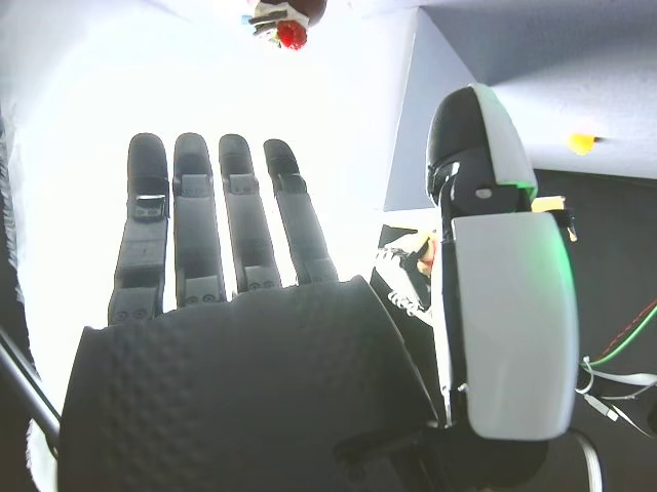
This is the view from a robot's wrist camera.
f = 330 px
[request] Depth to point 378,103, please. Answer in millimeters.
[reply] 287
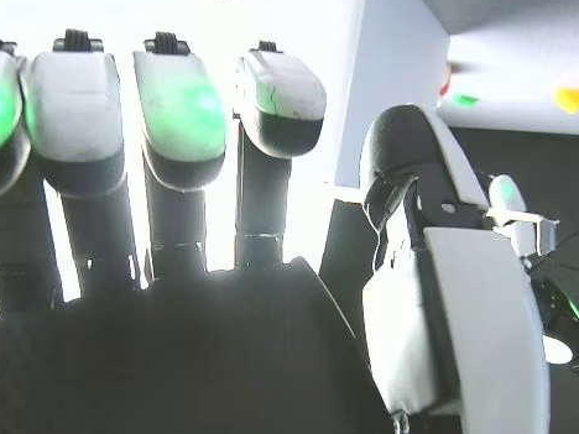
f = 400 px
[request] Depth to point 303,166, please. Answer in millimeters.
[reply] 315
